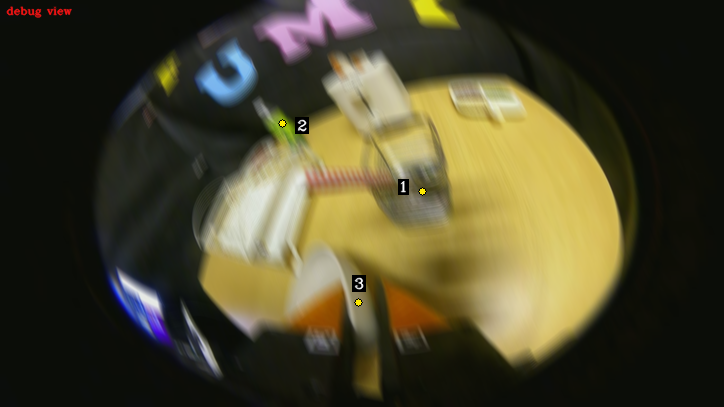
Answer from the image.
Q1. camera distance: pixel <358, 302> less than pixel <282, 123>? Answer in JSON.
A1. {"answer": true}

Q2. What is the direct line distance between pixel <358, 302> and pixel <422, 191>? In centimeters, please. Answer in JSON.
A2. {"answer_cm": 13.5}

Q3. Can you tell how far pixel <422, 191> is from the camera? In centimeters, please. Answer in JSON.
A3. {"answer_cm": 18.3}

